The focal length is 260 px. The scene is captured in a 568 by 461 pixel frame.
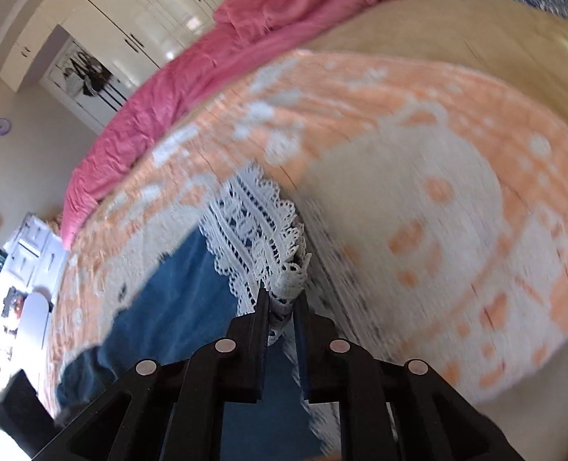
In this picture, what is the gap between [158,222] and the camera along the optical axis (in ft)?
1.322

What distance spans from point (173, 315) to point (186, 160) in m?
0.337

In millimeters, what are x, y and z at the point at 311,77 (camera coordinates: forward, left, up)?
(392, -51, 270)

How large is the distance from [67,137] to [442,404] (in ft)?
11.655

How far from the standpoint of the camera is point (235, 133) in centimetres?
41.3

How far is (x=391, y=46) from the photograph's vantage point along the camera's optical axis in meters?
0.329

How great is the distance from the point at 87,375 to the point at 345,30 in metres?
0.894

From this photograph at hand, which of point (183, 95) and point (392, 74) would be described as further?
point (183, 95)

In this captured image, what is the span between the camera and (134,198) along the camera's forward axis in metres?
0.552

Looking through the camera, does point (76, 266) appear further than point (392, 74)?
Yes

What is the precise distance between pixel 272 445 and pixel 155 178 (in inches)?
21.81

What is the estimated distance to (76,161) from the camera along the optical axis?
213.0cm

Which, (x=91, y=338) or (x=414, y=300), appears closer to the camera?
(x=414, y=300)

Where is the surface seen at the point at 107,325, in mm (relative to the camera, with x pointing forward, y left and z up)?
(332, 295, -158)

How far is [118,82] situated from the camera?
91.04 inches

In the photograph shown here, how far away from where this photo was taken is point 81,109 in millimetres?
2305

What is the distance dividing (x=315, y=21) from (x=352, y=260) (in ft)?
2.391

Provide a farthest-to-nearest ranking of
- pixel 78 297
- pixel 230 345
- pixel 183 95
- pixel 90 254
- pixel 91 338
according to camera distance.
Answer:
pixel 183 95 > pixel 90 254 > pixel 78 297 > pixel 91 338 > pixel 230 345

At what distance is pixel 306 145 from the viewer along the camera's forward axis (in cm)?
28.3

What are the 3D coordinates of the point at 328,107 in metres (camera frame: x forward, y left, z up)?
(0.301, -0.059, 0.159)

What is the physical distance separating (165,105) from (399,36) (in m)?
0.726

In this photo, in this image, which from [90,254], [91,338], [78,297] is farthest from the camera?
[90,254]

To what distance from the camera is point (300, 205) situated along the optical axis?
0.235 m
